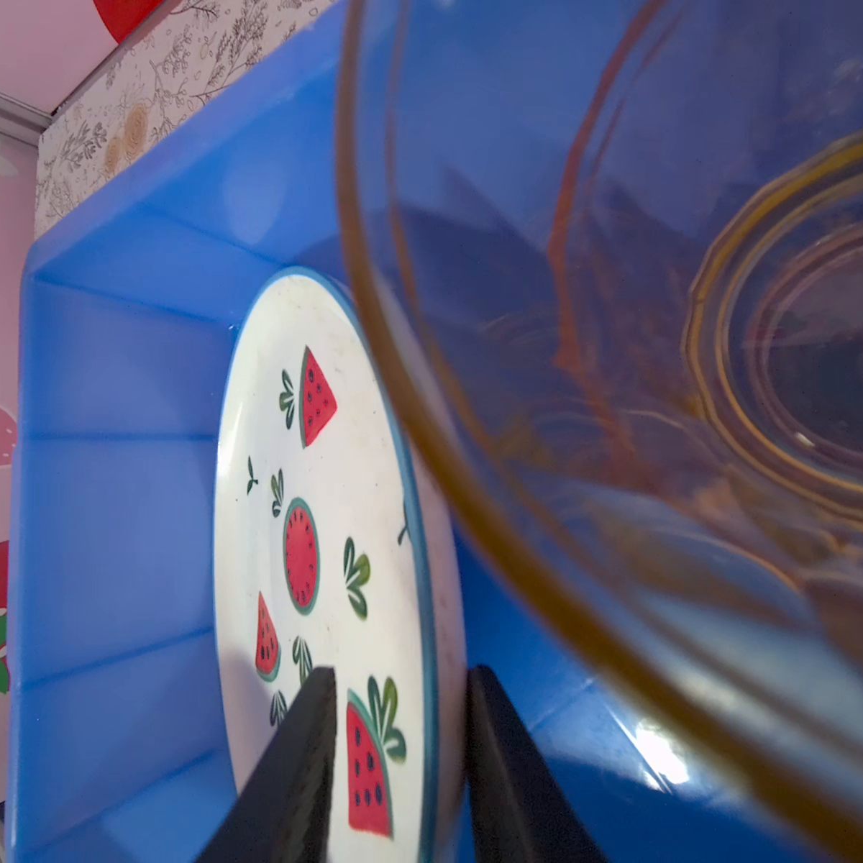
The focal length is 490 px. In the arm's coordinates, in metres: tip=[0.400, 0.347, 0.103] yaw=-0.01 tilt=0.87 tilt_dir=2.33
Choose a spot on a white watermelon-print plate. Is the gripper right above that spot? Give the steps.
White watermelon-print plate: at (338, 580)
Going straight down, the gripper lands at: (410, 689)
Error right in the image: about -0.033 m
Error up in the image: about 0.015 m
Image right, in the arm's axes = (cos(yaw), sin(yaw)) = (cos(-0.01), sin(-0.01)) = (1.000, -0.010)
Image up, in the arm's axes = (-sin(yaw), cos(yaw)) = (0.010, 1.000)
Move = error right * image right + error up * image up = -0.033 * (1.000, -0.010) + 0.015 * (0.010, 1.000) = (-0.033, 0.015) m
New position = tip + move = (0.400, 0.347) + (-0.033, 0.015) = (0.367, 0.362) m
Distance to move = sqrt((-0.033)^2 + 0.015^2) = 0.036 m
Lined up (within 0.02 m)? 0.036 >= 0.02, so no
